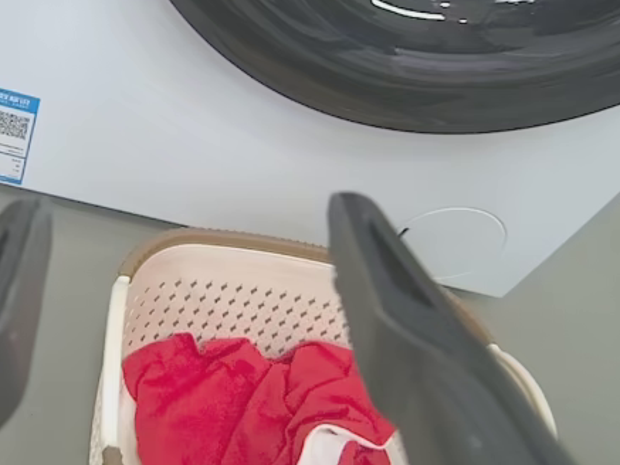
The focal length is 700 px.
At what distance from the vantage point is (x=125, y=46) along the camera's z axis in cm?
51.2

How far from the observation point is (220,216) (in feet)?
2.18

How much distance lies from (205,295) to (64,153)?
173 mm

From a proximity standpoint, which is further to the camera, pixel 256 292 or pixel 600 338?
pixel 600 338

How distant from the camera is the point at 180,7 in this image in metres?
0.47

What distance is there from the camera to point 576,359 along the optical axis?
87.0cm

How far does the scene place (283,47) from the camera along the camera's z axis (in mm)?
523

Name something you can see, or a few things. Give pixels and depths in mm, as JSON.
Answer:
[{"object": "laundry basket", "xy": [216, 291], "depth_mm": 574}]

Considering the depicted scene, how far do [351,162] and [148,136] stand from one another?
0.18 meters

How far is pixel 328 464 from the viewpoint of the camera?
53.1cm

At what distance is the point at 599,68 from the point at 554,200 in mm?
170

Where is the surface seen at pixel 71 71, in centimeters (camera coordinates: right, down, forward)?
(-18.6, -12.5, 51.9)

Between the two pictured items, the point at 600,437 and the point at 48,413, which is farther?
the point at 600,437

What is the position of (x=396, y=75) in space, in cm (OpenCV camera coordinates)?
(6.6, -12.4, 56.2)

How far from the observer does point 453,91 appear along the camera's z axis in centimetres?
57.4

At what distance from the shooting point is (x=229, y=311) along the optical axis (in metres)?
0.60

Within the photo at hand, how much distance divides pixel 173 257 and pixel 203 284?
0.04 metres
